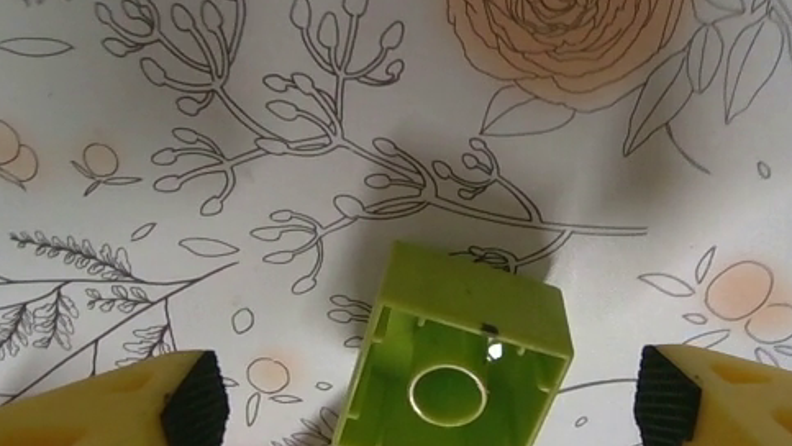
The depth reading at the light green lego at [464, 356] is 10.3 cm.
